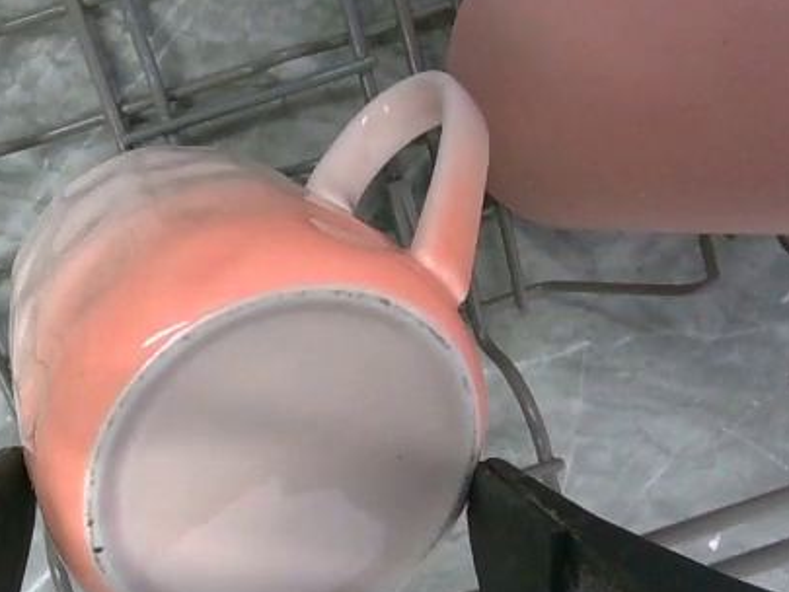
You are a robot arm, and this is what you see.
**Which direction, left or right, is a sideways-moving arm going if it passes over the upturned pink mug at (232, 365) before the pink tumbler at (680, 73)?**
Right.

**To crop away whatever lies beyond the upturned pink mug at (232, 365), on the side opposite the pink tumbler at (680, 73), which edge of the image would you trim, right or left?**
Left.

